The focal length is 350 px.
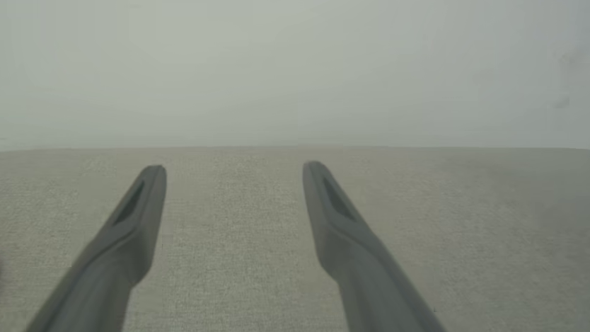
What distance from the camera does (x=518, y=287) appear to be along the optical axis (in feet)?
0.967

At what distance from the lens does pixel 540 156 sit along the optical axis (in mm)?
558

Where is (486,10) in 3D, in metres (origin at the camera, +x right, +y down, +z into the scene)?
(0.343, -0.281, 0.647)

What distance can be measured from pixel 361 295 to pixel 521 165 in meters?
0.526

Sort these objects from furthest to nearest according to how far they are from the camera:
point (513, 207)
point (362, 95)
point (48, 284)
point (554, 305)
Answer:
1. point (362, 95)
2. point (513, 207)
3. point (554, 305)
4. point (48, 284)

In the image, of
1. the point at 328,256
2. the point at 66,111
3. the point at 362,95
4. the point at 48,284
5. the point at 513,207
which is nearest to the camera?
the point at 328,256

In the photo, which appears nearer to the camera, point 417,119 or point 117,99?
point 117,99

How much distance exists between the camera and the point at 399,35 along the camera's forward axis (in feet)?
2.067

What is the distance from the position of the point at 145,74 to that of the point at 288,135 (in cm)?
28.2

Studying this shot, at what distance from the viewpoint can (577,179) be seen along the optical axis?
1.601 feet

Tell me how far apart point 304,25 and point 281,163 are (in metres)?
0.279

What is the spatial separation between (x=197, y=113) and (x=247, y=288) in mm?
421

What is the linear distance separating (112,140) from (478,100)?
0.717 metres

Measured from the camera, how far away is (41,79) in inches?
20.41

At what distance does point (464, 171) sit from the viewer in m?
0.463

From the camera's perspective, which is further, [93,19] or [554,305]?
[93,19]

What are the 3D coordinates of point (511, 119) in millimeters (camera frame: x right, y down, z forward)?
(452, -100, 778)

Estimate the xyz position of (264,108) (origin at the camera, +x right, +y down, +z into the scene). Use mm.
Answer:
(-58, -106, 634)

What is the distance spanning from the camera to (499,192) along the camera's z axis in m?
0.422

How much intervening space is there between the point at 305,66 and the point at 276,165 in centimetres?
26.0

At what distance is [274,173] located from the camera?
407 millimetres

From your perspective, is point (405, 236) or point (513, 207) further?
point (513, 207)

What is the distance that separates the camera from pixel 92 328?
0.192 ft
